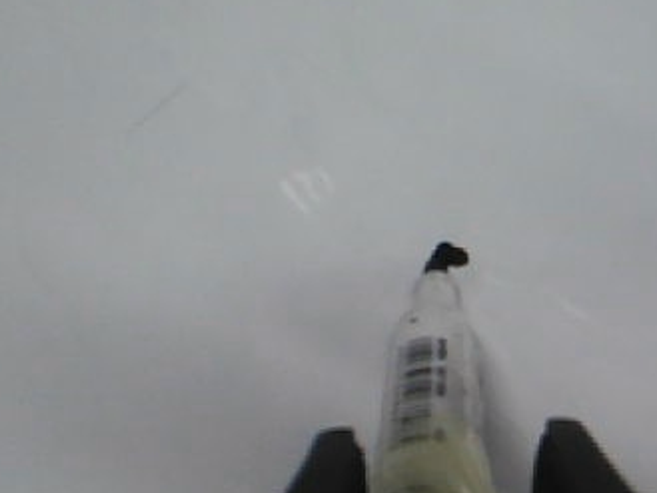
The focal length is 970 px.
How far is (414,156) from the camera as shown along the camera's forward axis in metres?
0.177

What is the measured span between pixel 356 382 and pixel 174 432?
4.4 cm

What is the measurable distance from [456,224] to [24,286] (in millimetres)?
103

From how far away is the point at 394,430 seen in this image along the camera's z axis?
0.393ft

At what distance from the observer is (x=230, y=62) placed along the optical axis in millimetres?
195

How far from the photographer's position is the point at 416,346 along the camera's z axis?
5.55 inches

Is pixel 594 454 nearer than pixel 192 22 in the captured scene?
Yes

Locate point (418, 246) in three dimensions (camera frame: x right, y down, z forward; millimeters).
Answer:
(16, 0, 177)

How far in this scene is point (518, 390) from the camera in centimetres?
16.9

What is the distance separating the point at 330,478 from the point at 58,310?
0.134 metres

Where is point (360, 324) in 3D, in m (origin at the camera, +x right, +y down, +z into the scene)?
(0.006, 0.015, 0.184)

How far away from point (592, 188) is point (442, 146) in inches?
1.12

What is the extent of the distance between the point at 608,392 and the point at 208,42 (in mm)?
102

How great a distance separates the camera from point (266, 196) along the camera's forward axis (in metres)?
0.193

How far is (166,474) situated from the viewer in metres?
0.209

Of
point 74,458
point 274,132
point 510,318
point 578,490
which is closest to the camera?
point 578,490

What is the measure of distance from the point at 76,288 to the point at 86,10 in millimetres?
58

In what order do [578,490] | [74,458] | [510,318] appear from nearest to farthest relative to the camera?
[578,490], [510,318], [74,458]

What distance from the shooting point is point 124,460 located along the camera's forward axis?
21.4cm

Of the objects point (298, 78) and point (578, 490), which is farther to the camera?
point (298, 78)

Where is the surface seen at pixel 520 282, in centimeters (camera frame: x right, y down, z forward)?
(3.3, 0.6, 16.8)

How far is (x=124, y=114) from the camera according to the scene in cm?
20.9

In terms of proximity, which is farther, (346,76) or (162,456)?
(162,456)
